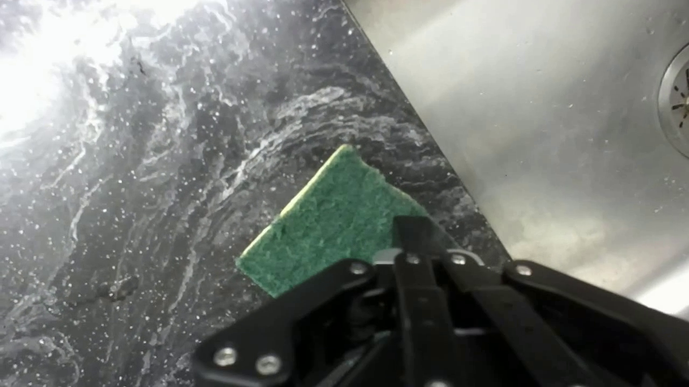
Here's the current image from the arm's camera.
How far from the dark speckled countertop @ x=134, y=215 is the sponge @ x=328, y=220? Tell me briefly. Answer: 88 millimetres or so.
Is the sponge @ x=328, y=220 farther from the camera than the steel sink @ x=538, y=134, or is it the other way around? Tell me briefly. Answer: The steel sink is the more distant one.
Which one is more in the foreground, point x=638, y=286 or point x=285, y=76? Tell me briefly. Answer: Point x=285, y=76, I think.
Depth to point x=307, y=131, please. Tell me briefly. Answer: About 175 millimetres.
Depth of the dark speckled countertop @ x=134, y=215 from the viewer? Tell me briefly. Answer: Roughly 179 millimetres.
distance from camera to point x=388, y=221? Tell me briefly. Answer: Maybe 174 millimetres.
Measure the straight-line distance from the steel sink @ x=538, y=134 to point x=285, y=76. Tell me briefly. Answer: Somewhere around 245 millimetres.
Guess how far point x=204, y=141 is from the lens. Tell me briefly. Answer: The camera is 174 millimetres from point x=204, y=141.
